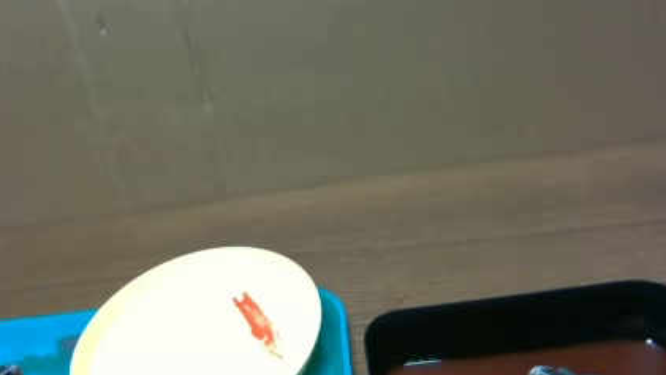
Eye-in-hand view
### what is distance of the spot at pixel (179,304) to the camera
0.424 metres

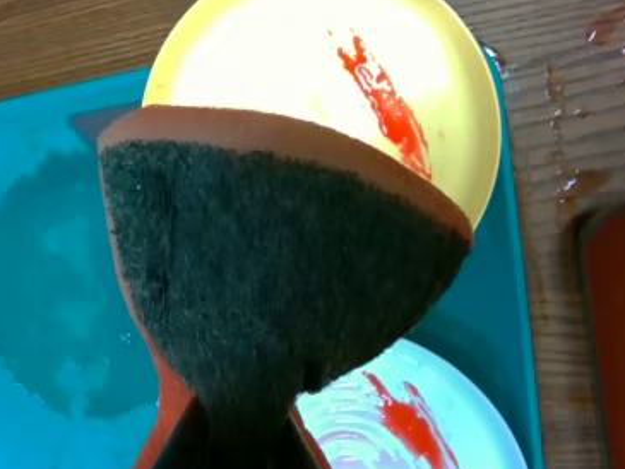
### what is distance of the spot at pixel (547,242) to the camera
0.305 metres

